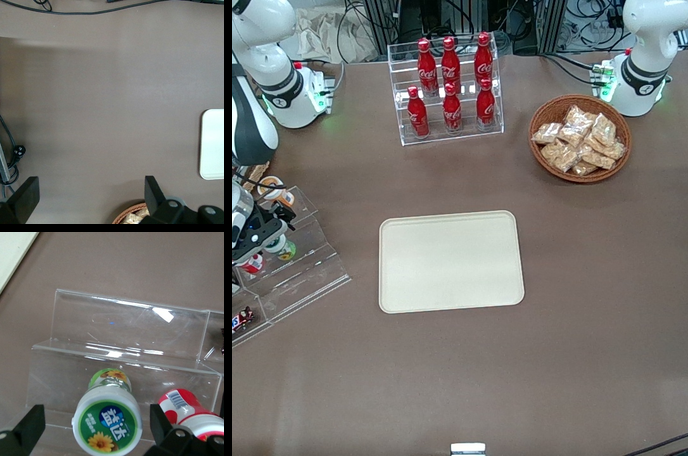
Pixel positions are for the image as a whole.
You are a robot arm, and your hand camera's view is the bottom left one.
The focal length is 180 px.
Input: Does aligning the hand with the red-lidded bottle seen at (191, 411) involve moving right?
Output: yes
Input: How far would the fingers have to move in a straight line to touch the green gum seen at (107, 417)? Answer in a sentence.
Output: The separation between the fingertips and the green gum seen at (107, 417) measures 0.021 meters.
